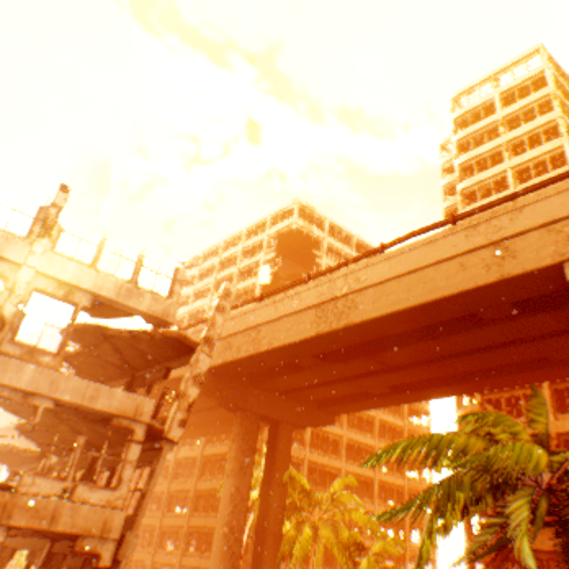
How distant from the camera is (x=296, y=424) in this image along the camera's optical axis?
3780 centimetres

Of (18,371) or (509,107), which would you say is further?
(509,107)

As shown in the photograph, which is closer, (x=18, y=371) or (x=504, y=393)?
(x=18, y=371)

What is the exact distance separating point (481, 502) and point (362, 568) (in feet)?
59.3

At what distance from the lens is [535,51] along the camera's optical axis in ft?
146

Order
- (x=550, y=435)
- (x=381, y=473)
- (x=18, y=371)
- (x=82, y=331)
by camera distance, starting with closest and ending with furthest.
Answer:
1. (x=18, y=371)
2. (x=82, y=331)
3. (x=550, y=435)
4. (x=381, y=473)

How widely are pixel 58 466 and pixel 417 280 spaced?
17025 millimetres

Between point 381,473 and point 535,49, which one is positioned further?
point 381,473

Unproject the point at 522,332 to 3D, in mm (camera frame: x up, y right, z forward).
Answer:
(-2042, 10786, 23842)

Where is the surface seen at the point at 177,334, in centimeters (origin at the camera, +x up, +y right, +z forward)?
(-160, -374, 1941)

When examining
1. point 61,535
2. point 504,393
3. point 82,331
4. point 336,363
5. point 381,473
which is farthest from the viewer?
point 381,473

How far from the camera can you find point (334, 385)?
112 ft

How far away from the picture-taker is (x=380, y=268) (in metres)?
24.5

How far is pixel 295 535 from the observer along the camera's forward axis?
114 feet

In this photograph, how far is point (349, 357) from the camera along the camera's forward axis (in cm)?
2975

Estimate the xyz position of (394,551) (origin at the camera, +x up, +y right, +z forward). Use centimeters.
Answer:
(-1369, 594, 3033)

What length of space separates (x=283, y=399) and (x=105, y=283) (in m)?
22.3

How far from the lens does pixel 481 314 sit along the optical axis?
23.3 meters

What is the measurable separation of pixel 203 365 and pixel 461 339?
12.7 meters

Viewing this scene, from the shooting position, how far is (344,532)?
3360 cm

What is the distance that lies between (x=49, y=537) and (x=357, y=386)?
62.1ft

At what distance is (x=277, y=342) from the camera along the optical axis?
95.7ft

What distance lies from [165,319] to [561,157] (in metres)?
36.7
